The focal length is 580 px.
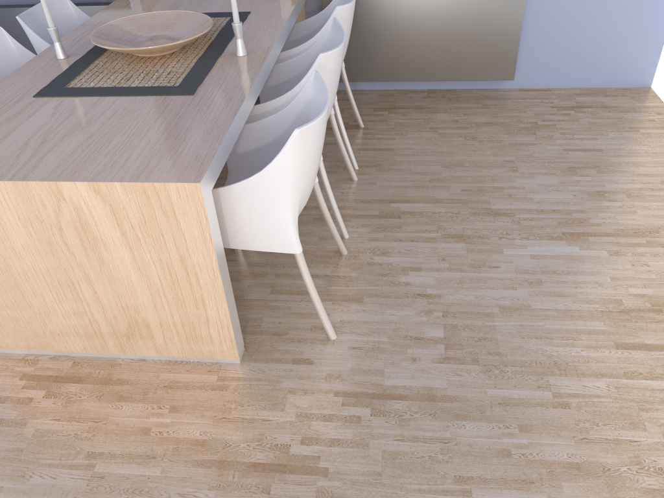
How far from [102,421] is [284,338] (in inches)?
25.2

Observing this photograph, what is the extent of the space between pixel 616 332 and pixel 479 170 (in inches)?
45.4

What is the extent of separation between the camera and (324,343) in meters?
2.02

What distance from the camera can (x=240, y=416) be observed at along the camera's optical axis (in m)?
1.79

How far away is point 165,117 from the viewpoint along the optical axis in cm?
186

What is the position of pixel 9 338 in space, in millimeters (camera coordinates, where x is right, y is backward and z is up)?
(-1125, -2005, -311)

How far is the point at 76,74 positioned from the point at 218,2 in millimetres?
1013

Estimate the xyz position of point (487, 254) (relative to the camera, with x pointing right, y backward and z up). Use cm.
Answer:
(64, -236, -2)

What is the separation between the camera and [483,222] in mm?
2536

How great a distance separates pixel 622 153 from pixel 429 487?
2158mm

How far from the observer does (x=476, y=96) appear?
3.58 metres

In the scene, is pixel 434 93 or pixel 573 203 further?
pixel 434 93

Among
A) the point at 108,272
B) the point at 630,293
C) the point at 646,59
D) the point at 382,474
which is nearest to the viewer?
the point at 382,474

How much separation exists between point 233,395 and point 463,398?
28.9 inches

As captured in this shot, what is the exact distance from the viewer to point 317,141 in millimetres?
1721

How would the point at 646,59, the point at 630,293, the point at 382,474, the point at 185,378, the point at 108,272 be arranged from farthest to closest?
the point at 646,59 → the point at 630,293 → the point at 185,378 → the point at 108,272 → the point at 382,474

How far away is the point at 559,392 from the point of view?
1.80 metres

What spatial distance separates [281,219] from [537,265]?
112 cm

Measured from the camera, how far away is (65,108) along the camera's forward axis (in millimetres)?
1959

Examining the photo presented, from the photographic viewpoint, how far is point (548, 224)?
8.20ft

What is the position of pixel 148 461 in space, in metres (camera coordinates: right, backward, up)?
(-0.54, -1.69, -0.62)

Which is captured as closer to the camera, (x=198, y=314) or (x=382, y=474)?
(x=382, y=474)

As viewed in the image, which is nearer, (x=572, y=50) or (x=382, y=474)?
(x=382, y=474)
